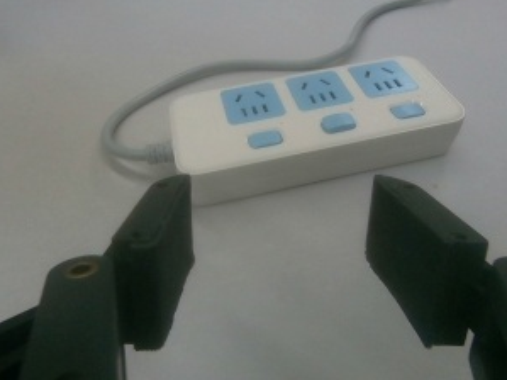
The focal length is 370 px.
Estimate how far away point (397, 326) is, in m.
0.16
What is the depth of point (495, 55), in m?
0.29
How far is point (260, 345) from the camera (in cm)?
16.1
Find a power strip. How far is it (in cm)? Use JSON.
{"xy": [317, 126], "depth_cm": 20.5}
